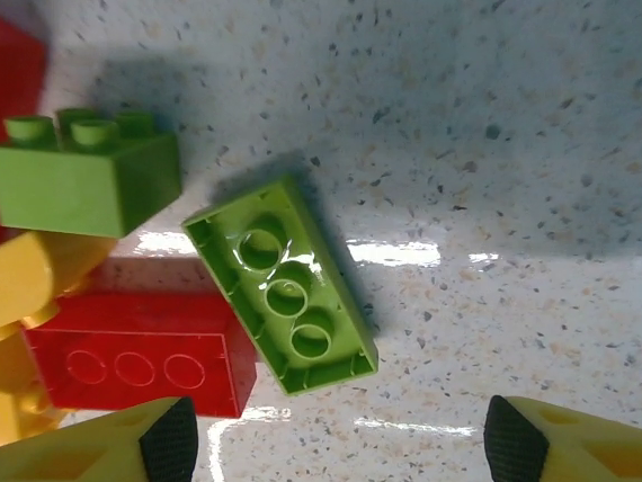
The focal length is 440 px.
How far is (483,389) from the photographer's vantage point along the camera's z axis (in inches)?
5.64

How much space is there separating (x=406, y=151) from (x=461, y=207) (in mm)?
22

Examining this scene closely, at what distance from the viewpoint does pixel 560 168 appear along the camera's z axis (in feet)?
0.37

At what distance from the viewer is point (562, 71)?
0.10 meters

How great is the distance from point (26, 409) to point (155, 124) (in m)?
0.10

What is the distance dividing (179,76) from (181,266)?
0.187ft

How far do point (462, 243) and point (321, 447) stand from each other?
0.317 ft

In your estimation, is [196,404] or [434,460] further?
[434,460]

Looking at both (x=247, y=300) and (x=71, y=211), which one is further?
(x=247, y=300)

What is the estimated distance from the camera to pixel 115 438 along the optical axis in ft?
0.23

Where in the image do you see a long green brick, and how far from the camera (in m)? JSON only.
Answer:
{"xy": [282, 284], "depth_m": 0.129}

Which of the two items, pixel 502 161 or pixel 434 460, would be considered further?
pixel 434 460

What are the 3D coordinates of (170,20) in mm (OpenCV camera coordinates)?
(-38, -55, 112)

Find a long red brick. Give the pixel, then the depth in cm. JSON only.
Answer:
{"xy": [135, 368], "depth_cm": 13.1}

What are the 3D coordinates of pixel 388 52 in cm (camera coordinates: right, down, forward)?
(1.6, -4.6, 10.8)

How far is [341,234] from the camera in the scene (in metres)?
0.13

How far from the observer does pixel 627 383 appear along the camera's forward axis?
13.5 cm

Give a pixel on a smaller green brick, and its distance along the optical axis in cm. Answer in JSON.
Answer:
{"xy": [85, 188], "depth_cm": 9.9}

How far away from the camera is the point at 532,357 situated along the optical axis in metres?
0.14

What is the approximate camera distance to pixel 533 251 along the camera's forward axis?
0.12 metres
